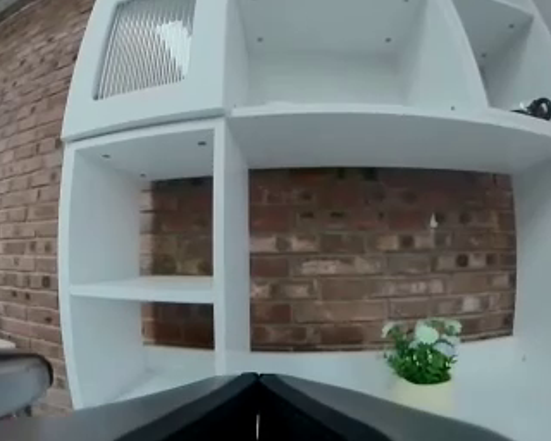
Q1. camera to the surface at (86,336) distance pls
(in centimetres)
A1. ~36.1 cm

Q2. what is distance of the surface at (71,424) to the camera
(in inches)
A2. ~1.6 in

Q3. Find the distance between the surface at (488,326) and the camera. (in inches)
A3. ~23.5 in

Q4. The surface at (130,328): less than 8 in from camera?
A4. No

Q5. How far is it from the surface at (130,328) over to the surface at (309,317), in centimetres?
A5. ~42.4 cm

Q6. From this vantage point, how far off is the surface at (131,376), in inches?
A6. ~18.4 in

